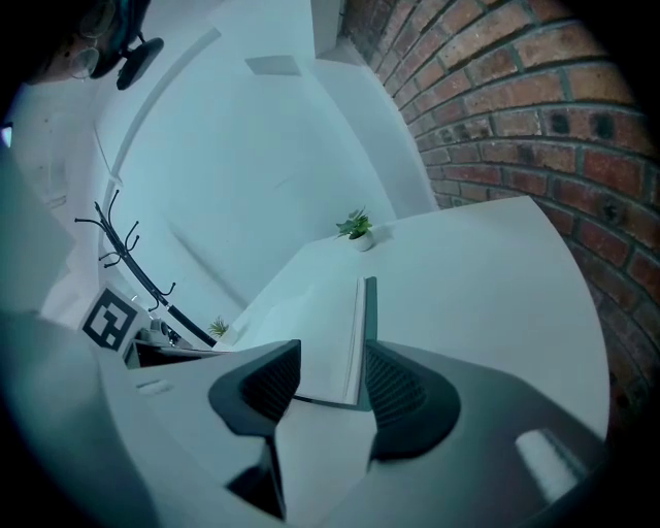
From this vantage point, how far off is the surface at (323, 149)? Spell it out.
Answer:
Sixty-three centimetres
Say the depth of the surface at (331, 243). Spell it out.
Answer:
Fifty-seven centimetres
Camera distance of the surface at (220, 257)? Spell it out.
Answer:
Eighty-eight centimetres
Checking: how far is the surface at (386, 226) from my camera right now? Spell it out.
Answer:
Forty-three centimetres
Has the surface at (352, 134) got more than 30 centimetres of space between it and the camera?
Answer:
Yes
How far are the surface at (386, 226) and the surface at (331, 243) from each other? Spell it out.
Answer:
Twenty-one centimetres
